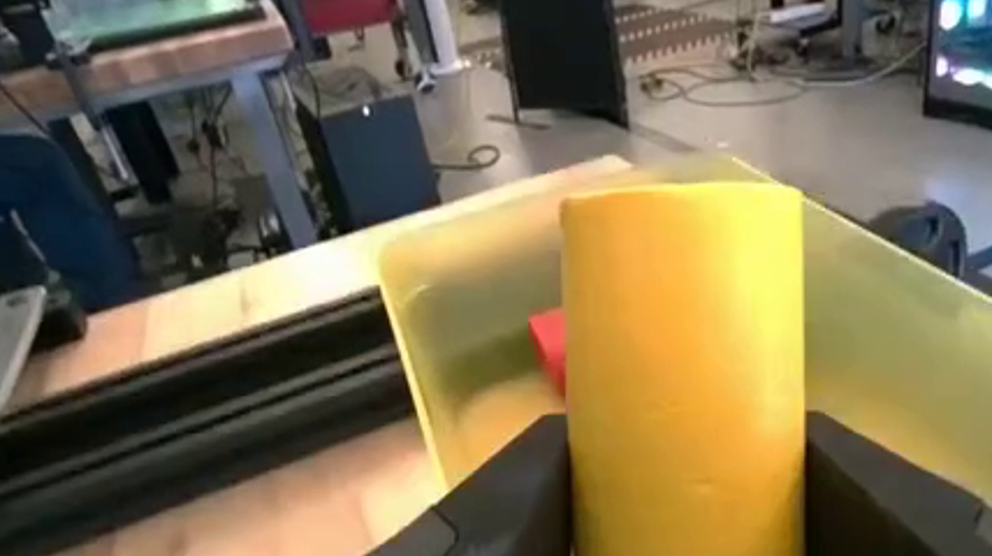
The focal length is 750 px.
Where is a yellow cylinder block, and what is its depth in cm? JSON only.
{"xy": [684, 436], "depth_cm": 8.7}
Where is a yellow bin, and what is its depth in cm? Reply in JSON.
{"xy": [974, 388], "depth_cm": 18.1}
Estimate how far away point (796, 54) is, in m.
3.59
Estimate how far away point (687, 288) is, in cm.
8.5
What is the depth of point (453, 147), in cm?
323.6
